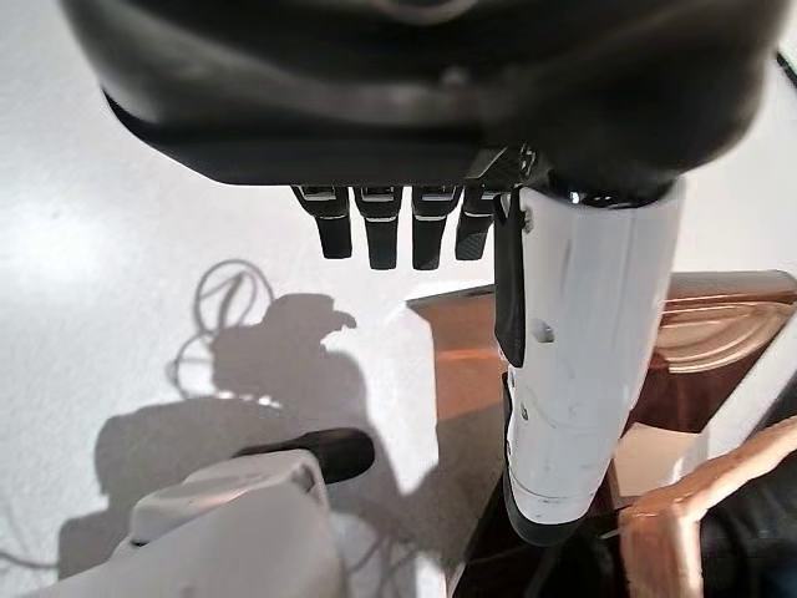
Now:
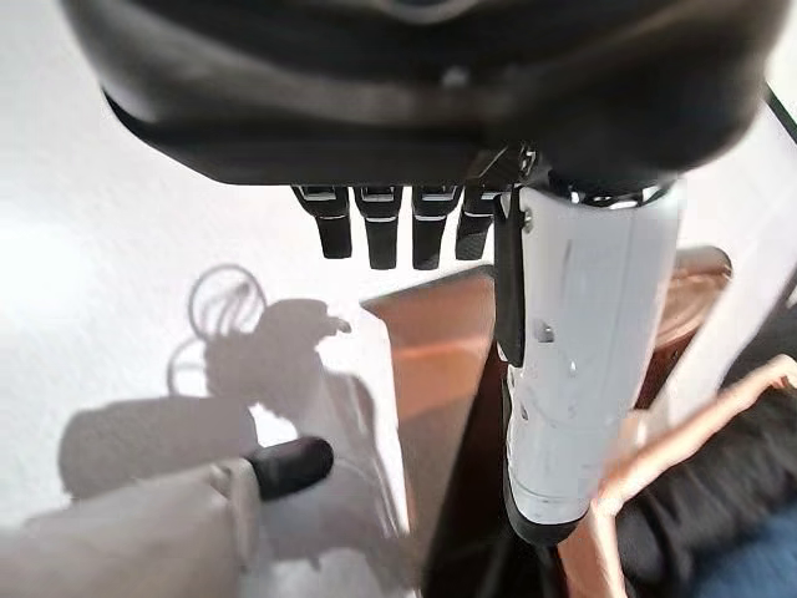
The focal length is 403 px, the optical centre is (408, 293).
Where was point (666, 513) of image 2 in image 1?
[743, 526]
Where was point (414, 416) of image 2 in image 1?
[453, 417]
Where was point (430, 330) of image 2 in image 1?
[471, 333]
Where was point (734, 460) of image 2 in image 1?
out of view
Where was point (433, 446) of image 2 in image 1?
[470, 448]
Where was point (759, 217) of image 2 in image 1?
out of view
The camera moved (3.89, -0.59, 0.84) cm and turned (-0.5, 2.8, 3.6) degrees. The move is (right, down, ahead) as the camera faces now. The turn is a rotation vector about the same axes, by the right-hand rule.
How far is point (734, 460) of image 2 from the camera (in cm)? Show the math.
In image 1: out of view, so can't triangulate
Estimated depth ≈ 25.0 cm
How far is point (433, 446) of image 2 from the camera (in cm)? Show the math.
In image 1: (470, 448)
Lens distortion: small
With the camera's turn undone = (470, 448) rotated by (0.5, -2.8, -3.6) degrees = (459, 439)
Parallax in x = 459 - 433 = 26 px
Pixels from centre = 459 - 408 = 51 px
Depth = (focal length * move right - pixels from centre * move ahead) / parallax = (403 * 3.89 - 51 * 0.84) / 26 = (1567.67 - 42.84) / 26 = 1524.83 / 26 = 58.6 cm
